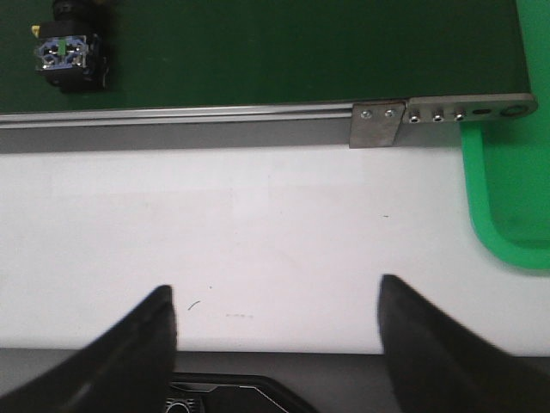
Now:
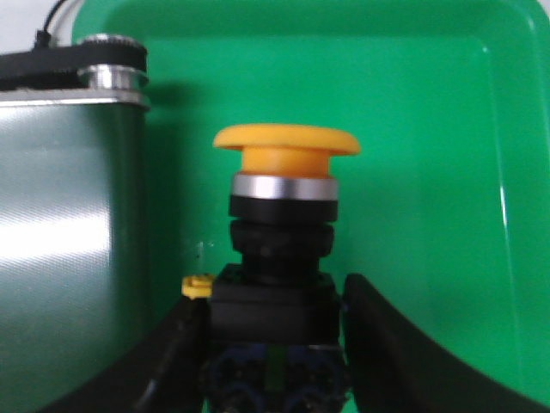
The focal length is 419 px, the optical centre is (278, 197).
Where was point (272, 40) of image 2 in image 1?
out of view
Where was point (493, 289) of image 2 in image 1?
out of view
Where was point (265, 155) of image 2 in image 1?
out of view
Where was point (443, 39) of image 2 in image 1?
out of view
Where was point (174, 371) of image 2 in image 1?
on the gripper
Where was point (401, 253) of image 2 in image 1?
out of view
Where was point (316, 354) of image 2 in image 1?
moved
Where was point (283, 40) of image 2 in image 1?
out of view
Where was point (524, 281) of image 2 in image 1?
out of view
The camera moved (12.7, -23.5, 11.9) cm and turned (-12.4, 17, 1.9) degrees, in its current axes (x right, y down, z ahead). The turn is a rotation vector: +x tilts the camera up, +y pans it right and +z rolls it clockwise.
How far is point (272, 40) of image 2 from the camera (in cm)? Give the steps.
Match in image 1: out of view, so can't triangulate
Estimated depth ≈ 23.7 cm
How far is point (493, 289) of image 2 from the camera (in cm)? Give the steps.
Match in image 1: out of view, so can't triangulate
Estimated depth ≈ 24.1 cm
